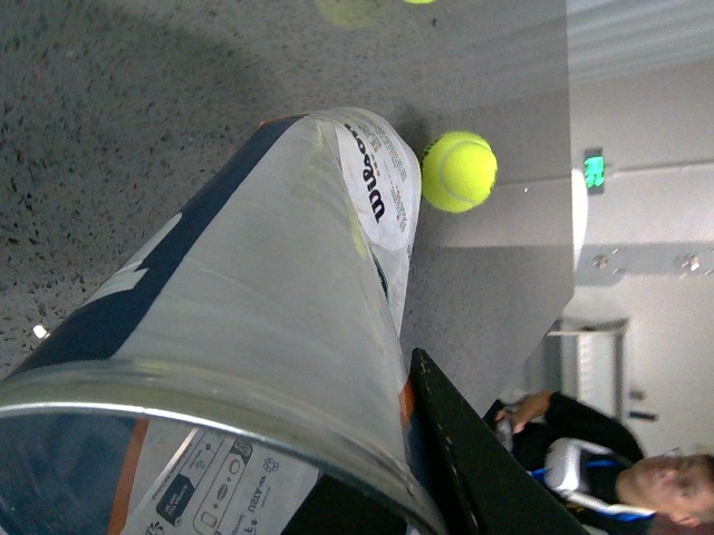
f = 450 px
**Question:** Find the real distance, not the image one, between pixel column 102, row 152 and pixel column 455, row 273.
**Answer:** 37.4 centimeters

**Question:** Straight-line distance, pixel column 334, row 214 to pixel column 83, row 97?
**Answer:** 12.7 centimeters

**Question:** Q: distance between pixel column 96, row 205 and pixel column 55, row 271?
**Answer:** 2.9 centimeters

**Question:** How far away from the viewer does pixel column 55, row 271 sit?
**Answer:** 16.1 centimeters

